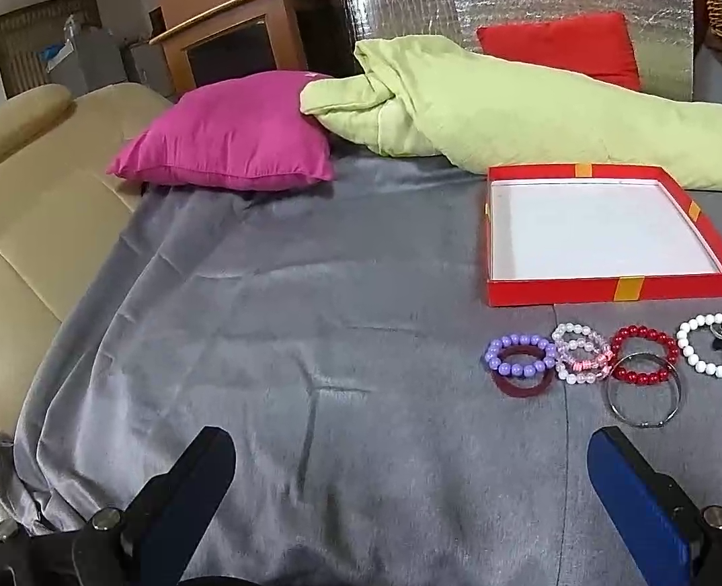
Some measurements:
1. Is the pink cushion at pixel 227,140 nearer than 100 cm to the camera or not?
yes
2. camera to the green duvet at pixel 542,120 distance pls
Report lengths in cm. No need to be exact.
roughly 50 cm
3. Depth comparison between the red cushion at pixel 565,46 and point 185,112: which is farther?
the red cushion at pixel 565,46
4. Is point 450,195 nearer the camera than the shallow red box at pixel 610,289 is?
no
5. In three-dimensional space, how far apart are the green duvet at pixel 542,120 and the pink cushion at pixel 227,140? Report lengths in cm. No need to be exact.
roughly 49 cm
